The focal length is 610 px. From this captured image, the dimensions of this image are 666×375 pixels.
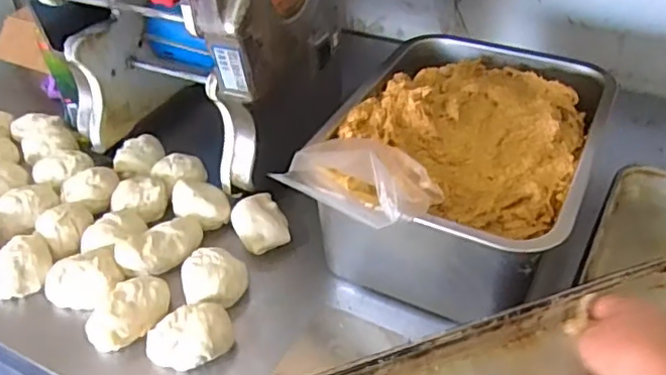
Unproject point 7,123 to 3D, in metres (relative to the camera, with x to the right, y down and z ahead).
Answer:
(-0.484, -0.095, 0.909)

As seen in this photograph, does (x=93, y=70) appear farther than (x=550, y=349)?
Yes

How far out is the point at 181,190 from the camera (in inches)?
29.36

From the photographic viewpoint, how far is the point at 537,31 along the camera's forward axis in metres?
1.03

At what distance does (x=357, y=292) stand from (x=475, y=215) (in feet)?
0.53

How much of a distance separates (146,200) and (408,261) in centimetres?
33.9

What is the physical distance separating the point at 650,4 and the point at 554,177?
1.597 ft

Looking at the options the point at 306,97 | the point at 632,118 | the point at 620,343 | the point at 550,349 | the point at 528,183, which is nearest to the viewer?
the point at 620,343

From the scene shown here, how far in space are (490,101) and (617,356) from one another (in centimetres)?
34.0

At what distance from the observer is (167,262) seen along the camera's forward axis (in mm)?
690

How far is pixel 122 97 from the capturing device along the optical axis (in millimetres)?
853

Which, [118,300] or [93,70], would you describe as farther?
[93,70]

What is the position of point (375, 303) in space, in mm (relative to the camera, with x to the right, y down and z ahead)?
(46, 125, 659)

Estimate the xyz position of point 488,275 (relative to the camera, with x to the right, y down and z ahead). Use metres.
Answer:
(0.140, 0.079, 0.549)

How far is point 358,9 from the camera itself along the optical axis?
3.761ft

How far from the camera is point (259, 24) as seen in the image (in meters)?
0.62

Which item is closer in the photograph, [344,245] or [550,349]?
[550,349]

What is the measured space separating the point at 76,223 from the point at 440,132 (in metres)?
0.43

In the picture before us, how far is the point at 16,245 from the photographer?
0.68 metres

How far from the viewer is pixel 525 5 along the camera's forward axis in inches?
40.10

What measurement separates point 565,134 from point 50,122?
27.70 inches

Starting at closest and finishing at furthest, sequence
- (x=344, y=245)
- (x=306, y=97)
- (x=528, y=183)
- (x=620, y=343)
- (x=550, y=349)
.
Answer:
(x=620, y=343)
(x=550, y=349)
(x=528, y=183)
(x=344, y=245)
(x=306, y=97)

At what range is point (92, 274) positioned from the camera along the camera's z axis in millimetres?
658
